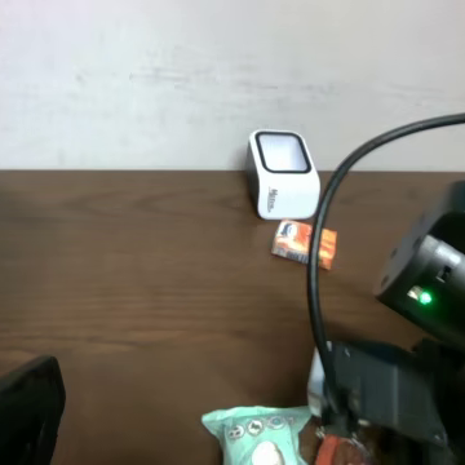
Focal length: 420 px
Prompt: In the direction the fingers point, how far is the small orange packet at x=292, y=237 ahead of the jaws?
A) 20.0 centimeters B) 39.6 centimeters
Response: B)

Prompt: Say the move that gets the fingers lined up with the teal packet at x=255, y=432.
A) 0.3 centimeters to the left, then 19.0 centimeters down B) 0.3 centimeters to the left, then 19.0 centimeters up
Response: A)

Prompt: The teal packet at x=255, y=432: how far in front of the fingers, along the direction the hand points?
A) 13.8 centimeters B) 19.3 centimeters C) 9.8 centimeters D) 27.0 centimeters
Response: A)

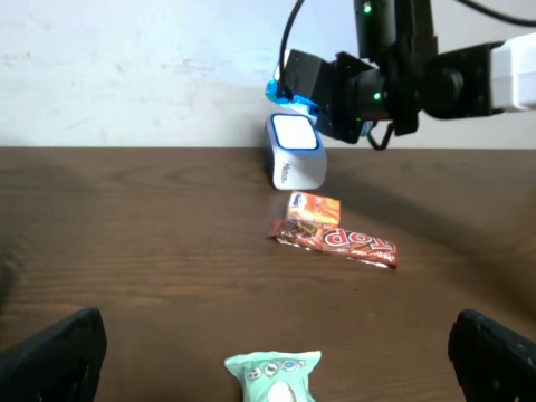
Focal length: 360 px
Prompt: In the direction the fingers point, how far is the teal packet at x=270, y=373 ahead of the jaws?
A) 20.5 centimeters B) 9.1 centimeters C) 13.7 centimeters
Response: C)

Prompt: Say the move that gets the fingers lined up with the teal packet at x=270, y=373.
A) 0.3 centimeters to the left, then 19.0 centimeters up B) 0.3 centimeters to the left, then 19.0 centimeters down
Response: B)

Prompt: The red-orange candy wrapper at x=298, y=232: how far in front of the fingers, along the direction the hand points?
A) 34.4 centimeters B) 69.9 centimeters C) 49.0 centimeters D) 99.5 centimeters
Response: A)

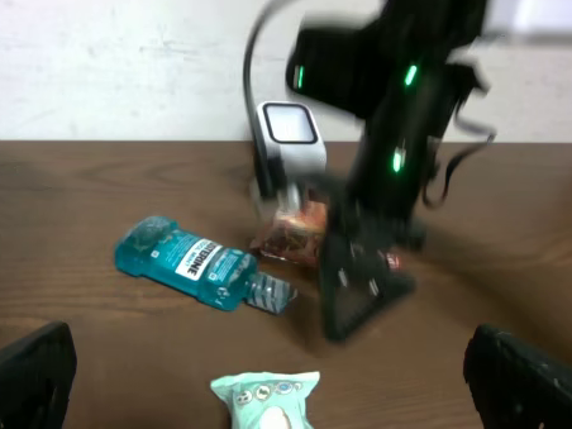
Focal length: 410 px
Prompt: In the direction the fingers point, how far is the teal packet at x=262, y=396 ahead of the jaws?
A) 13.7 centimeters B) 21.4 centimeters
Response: A)

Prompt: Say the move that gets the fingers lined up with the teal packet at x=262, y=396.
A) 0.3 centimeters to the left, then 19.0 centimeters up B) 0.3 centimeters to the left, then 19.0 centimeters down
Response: B)

